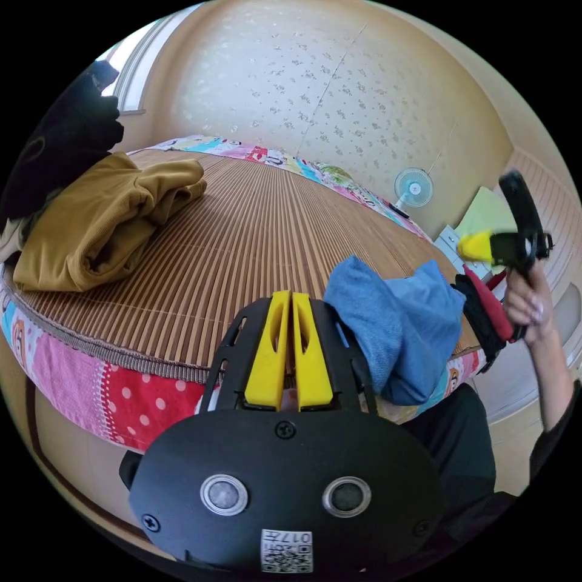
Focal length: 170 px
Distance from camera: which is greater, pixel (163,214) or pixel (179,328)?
pixel (163,214)

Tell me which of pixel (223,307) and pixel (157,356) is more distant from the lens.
pixel (223,307)

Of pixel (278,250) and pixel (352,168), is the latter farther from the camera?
yes

